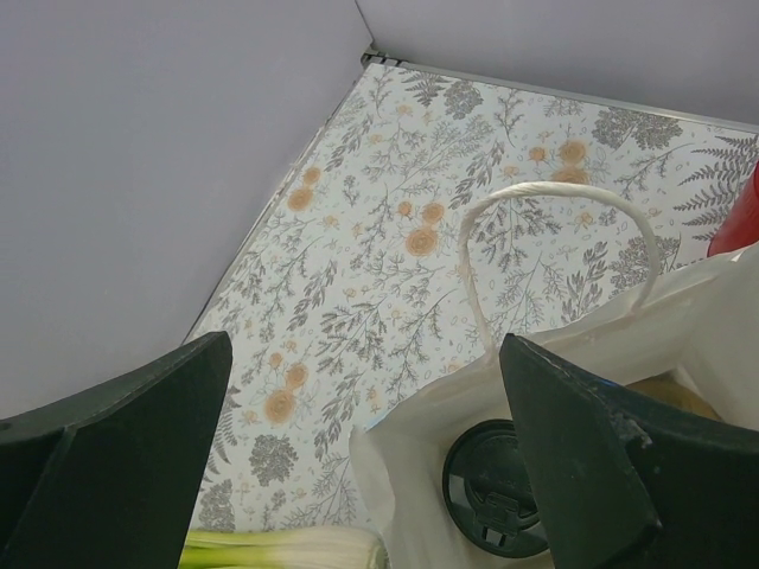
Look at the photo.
After a 5.8 centimetres push forward along its pointing axis, is the end effector still shy of the paper bag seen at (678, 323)?
(A) Yes
(B) No
Answer:
(A) Yes
I need to center on the paper bag. Shift left or right?
(A) right
(B) left
Answer:
(A) right
